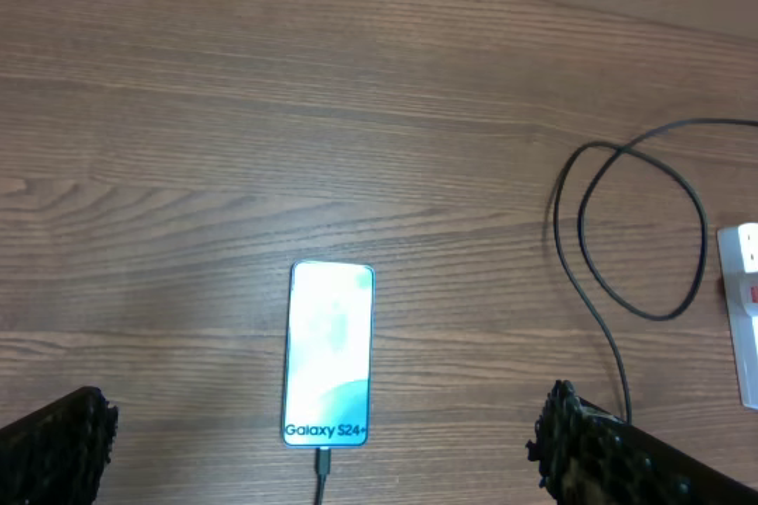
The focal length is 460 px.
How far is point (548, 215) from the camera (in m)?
0.484
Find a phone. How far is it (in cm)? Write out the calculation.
Pixel: (333, 286)
Opposite edges: (324, 446), (332, 262)
Size in pixels = √((332 - 324)² + (446 - 262)²) = 184 px
True size ≈ 15.9 cm
Depth = focal length × true size / size in pixels = 460 × 15.9 / 184 = 39.8 cm
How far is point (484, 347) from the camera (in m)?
0.445
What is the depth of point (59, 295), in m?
0.366
